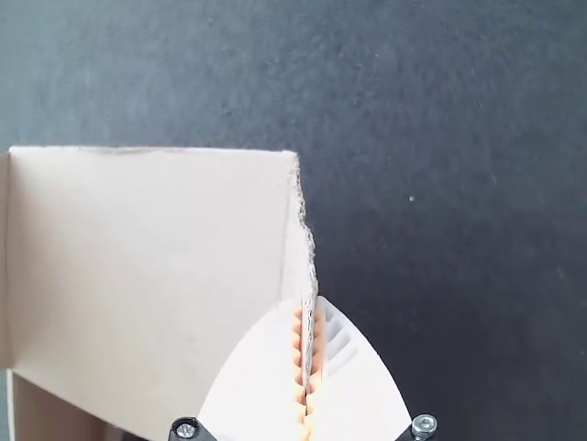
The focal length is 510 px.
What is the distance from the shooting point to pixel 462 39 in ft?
0.88

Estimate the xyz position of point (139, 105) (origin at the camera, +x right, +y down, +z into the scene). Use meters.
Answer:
(-0.116, -0.091, 0.340)

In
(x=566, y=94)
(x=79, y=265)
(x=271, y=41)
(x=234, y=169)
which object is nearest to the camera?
(x=234, y=169)

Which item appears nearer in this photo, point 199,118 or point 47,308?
point 47,308

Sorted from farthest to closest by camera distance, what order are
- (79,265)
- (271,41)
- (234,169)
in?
(271,41) > (79,265) > (234,169)

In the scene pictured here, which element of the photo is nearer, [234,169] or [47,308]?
[234,169]

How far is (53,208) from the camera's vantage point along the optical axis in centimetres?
21.2

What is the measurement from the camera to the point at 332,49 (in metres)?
0.30

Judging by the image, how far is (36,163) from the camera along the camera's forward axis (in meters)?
0.22

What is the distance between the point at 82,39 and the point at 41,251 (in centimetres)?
25.6

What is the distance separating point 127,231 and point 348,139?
14.0 cm

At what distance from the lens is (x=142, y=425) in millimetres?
193

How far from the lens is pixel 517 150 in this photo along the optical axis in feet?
0.82

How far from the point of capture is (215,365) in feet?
0.60

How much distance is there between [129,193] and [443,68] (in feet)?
0.61

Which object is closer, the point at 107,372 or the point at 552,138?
the point at 107,372

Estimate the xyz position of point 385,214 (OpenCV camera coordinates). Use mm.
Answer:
(46, -9, 269)

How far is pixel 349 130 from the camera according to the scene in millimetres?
283

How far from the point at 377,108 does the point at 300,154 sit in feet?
0.17

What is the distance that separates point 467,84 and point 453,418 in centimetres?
18.5

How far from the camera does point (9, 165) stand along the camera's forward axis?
223mm

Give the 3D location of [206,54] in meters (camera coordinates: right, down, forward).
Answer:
(-0.065, -0.123, 0.327)
